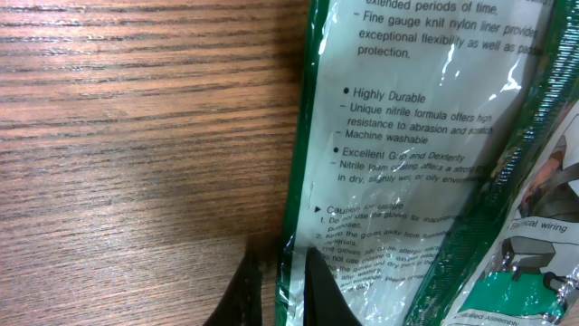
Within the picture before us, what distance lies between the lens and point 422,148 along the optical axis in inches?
3.22

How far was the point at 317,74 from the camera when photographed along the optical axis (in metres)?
0.07

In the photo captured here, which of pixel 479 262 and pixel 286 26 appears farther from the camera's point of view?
pixel 479 262

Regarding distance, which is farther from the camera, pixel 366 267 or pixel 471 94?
pixel 366 267

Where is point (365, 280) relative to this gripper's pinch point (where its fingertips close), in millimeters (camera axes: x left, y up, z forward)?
(-27, -6, 5)

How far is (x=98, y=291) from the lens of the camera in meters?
0.09

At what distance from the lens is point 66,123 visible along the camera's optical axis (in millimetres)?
69

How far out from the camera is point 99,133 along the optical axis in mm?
72

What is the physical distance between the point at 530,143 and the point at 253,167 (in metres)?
0.08

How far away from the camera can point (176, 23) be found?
66mm

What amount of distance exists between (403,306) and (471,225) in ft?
0.13

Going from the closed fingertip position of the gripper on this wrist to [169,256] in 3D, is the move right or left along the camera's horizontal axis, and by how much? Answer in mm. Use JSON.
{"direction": "left", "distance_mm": 36}

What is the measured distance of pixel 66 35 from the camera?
0.06 m

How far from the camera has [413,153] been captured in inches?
3.24

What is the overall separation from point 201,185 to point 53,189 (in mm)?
36

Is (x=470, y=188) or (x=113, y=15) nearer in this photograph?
(x=113, y=15)

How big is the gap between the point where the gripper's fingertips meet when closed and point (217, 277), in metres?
0.02

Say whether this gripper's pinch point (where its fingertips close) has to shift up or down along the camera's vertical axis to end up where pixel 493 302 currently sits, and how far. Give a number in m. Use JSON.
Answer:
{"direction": "down", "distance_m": 0.021}

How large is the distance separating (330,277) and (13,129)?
83 mm

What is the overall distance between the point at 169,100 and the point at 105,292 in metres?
0.07

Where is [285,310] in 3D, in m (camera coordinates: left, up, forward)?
(0.001, -0.032, 0.064)

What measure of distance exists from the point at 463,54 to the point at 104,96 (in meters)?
0.09

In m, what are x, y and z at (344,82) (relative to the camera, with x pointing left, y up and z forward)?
(-0.013, 0.020, 0.073)

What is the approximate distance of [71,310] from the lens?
0.09 metres

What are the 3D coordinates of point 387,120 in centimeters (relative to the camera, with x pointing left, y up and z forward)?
(-2.6, 1.1, 7.8)
